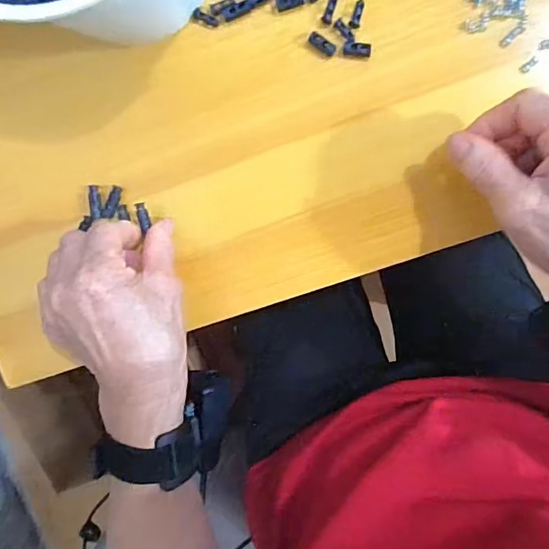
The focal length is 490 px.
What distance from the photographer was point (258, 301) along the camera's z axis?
34.6cm

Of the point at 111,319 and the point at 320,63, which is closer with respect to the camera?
the point at 111,319

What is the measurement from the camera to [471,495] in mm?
296

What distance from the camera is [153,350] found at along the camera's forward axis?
0.959 ft

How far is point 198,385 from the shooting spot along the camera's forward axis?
344 mm

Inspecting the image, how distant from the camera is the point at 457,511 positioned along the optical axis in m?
0.290

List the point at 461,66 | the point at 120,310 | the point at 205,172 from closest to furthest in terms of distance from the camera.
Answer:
the point at 120,310
the point at 461,66
the point at 205,172

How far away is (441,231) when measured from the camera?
32.2 cm

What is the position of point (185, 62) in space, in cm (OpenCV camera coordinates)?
(-6.0, -14.3, 33.8)

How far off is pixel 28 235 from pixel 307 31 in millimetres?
253

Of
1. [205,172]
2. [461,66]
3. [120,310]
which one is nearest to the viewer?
[120,310]

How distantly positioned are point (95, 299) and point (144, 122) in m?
0.140

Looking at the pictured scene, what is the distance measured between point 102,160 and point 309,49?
0.534ft

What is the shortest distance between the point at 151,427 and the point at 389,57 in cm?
27.5

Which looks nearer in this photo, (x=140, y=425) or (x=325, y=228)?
(x=140, y=425)

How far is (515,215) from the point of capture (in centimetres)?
24.7

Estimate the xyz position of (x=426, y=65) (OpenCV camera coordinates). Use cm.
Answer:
(9.9, -13.6, 31.3)

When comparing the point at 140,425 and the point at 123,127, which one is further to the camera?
the point at 123,127

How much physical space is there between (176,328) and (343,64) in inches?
7.94

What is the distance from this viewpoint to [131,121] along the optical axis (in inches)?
13.76

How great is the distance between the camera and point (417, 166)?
1.055ft

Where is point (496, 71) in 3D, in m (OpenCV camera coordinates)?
(0.142, -0.130, 0.306)

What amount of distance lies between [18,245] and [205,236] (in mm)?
151
